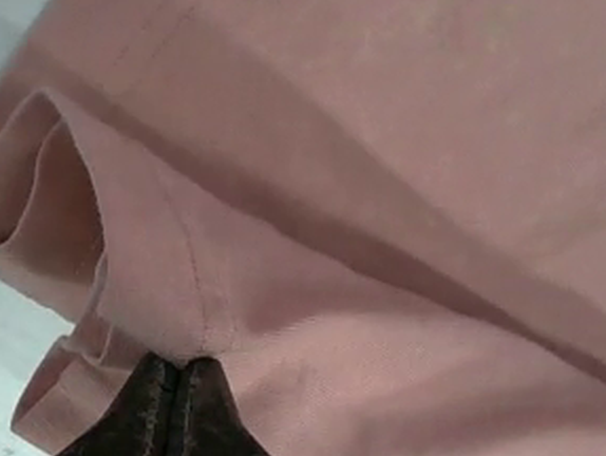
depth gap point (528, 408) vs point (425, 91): 45 millimetres.
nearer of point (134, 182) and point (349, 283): Point (134, 182).
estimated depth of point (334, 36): 203 millimetres.
